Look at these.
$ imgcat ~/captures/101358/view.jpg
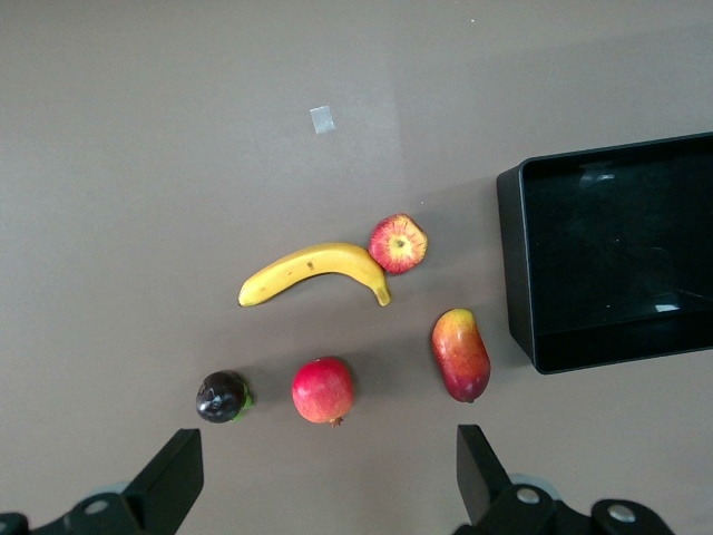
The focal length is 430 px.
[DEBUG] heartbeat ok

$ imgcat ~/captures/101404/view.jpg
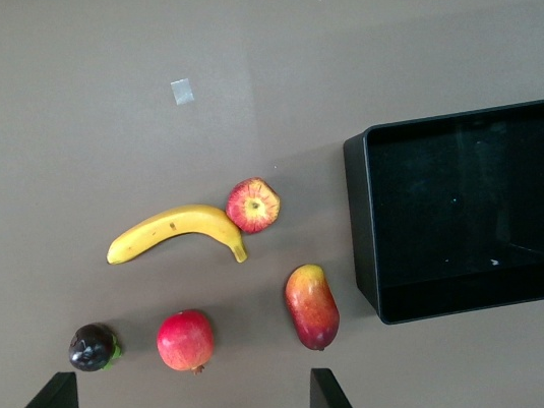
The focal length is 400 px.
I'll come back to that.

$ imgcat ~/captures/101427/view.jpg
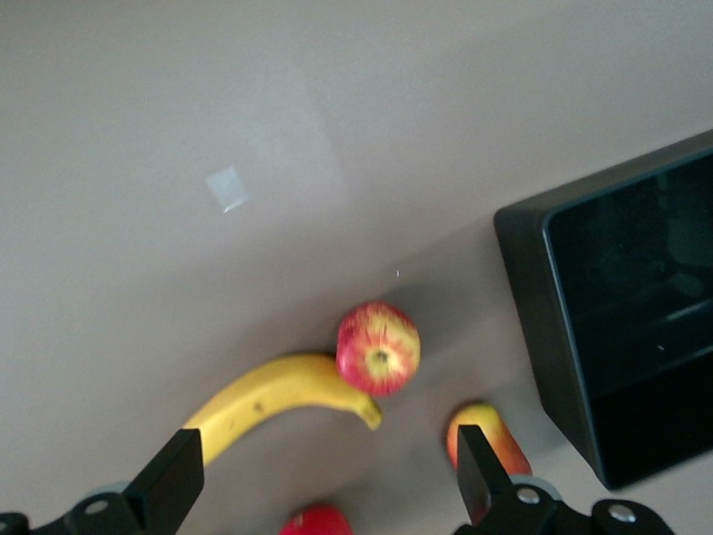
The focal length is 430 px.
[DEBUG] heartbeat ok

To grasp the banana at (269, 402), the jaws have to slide left.
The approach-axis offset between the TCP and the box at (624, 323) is 27 cm.
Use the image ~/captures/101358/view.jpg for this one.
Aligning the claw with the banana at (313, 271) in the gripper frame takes 5 cm left and 3 cm up.
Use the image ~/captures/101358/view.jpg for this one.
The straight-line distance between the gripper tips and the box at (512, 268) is 42 cm.
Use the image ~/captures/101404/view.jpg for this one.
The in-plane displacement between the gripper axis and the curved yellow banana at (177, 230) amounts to 5 cm left and 3 cm up.
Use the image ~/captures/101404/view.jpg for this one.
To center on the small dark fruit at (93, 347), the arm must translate left.
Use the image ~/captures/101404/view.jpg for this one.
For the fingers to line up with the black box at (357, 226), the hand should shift 19 cm right.
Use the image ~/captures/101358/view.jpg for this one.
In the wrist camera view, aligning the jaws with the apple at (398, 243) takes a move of 5 cm right and 7 cm up.
